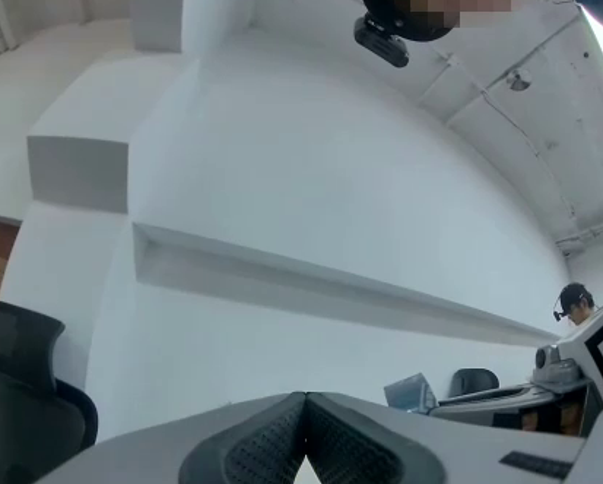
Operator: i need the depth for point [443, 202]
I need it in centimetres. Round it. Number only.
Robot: 117
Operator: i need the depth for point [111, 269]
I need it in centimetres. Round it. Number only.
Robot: 49
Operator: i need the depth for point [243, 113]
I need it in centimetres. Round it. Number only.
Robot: 87
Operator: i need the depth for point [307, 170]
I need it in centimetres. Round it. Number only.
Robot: 86
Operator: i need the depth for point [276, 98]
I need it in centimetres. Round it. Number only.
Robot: 98
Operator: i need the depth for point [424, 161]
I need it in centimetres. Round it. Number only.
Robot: 125
